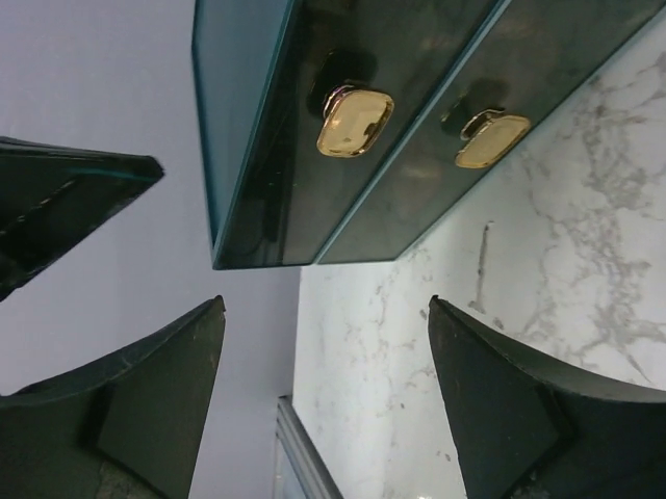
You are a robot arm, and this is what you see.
Measured across, the gold drawer handle at column 491, row 132 comes to 1.5in.
Measured from the camera, the gold drawer handle at column 491, row 132 is 8.1in away.
